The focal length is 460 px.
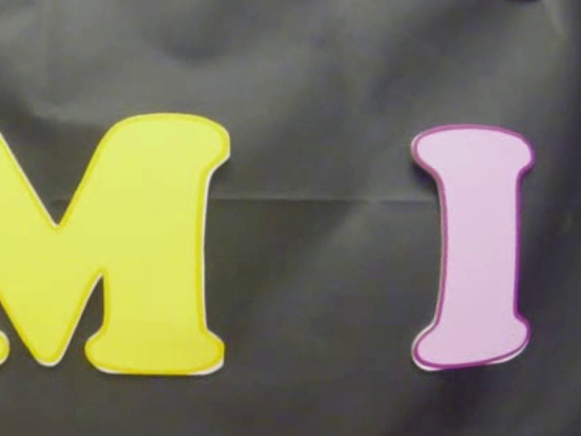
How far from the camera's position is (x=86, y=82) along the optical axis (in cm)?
39.3

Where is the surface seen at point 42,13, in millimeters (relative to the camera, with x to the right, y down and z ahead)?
(-235, -258, 380)

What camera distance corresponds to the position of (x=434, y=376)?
48.6 cm

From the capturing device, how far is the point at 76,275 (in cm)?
39.4

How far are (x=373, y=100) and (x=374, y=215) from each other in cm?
13.8

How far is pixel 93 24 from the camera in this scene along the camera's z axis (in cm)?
39.6

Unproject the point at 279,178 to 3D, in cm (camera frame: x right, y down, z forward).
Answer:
(-1.0, -4.4, 44.7)

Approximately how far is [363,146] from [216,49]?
0.186 metres

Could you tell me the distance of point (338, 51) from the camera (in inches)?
18.35

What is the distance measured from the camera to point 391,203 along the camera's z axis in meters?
0.472

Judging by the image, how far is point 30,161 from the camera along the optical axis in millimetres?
379

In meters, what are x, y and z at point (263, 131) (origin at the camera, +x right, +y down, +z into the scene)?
(-0.023, -0.097, 0.443)

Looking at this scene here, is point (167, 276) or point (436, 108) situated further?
point (436, 108)

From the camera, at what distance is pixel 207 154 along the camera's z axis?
424 mm

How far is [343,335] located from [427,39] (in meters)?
0.390

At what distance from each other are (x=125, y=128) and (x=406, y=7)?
374mm

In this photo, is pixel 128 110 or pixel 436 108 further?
pixel 436 108

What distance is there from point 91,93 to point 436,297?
42.9cm

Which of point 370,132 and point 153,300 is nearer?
point 153,300

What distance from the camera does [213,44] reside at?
432 millimetres

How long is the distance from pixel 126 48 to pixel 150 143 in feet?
0.391
